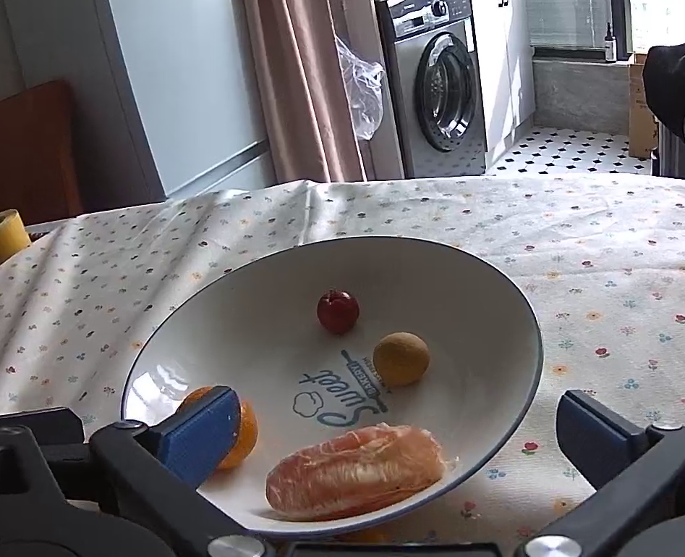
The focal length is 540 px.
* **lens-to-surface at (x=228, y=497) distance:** 22 cm
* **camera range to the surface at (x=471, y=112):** 203 cm
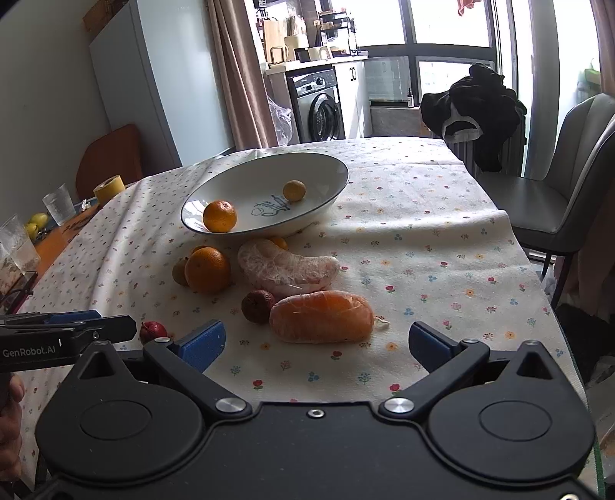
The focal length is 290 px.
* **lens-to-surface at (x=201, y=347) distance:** 10 cm
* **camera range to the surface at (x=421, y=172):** 38 cm
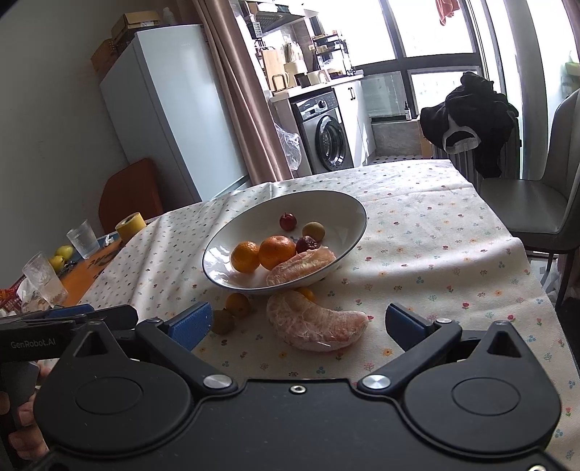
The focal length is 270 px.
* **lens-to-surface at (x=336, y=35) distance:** 217 cm
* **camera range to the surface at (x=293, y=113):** 157 cm
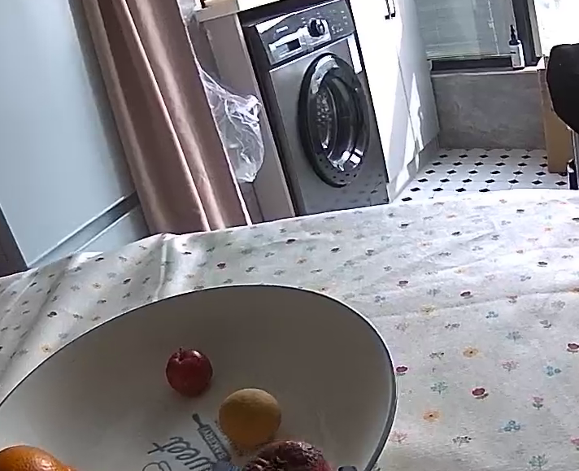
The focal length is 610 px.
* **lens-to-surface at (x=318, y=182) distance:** 189 cm
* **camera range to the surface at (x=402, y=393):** 29 cm
